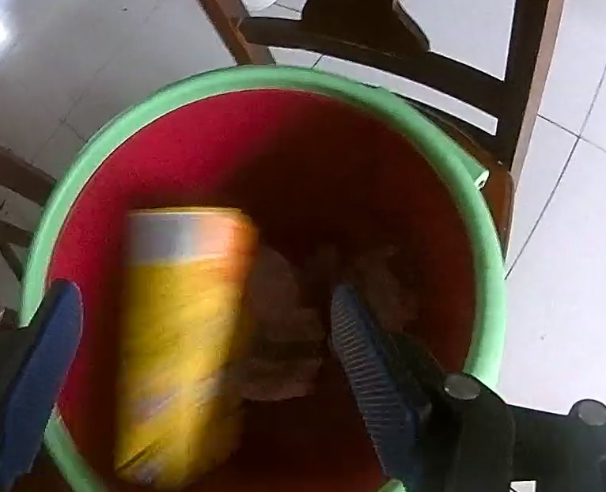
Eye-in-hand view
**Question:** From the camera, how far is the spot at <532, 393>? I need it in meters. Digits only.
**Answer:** 0.750

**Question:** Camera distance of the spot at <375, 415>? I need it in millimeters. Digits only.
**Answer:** 91

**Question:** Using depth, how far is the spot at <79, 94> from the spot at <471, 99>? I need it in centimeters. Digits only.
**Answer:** 125.2

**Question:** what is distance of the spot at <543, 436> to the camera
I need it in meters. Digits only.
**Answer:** 0.074

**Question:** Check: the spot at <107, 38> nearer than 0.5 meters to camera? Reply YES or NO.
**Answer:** NO.

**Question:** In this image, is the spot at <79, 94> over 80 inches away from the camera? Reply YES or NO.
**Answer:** NO.

